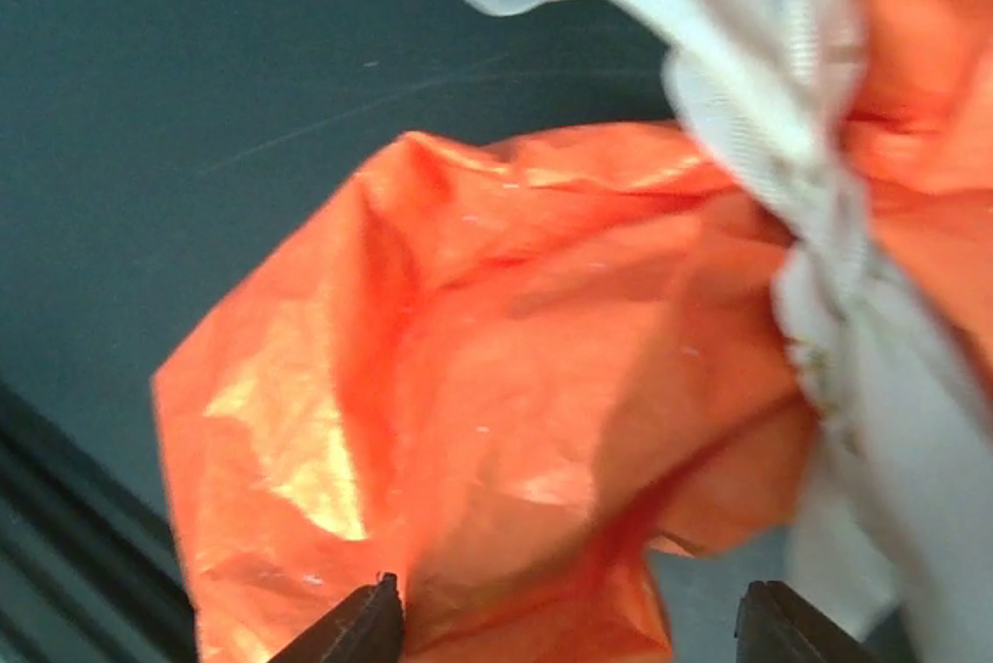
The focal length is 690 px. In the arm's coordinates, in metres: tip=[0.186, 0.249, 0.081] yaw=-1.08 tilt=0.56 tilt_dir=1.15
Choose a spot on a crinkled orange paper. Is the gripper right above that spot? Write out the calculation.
Crinkled orange paper: at (507, 369)
Spot straight below the gripper: (574, 616)
Offset right in the picture ≈ -0.014 m
Offset up in the picture ≈ 0.035 m
Picture right, in the arm's axes = (cos(yaw), sin(yaw)) = (cos(-1.08), sin(-1.08)) = (0.471, -0.882)
Picture up, in the arm's axes = (-sin(yaw), cos(yaw)) = (0.882, 0.471)
Move = offset right · picture right + offset up · picture up = -0.014 · (0.471, -0.882) + 0.035 · (0.882, 0.471) = (0.024, 0.029) m
Target = tip + move = (0.186, 0.249) + (0.024, 0.029) = (0.210, 0.278) m
Length of the move = √(0.024² + 0.029²) = 0.038 m
Lined up (within 0.02 m)? 0.038 ≥ 0.02, so no
